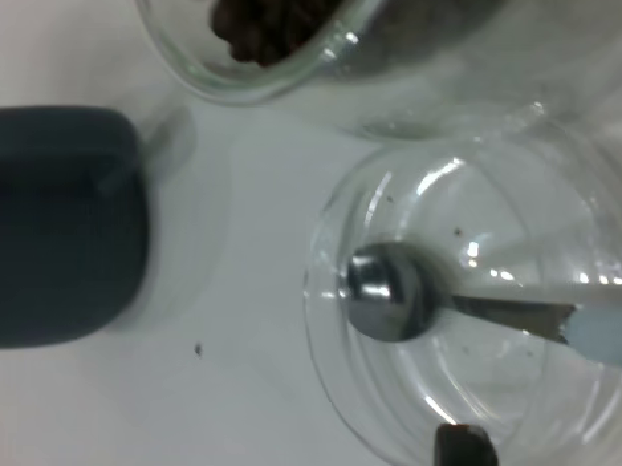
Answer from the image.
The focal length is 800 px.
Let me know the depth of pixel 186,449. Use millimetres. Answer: Close to 294 mm.
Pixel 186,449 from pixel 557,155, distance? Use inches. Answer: I'd say 7.2 in.
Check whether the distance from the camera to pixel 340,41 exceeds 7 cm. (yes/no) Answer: Yes.
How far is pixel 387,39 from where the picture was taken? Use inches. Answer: Somewhere near 8.1 in.
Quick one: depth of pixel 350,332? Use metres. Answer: Around 0.223 m.
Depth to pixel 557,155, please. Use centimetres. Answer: It's 17.2 cm away.
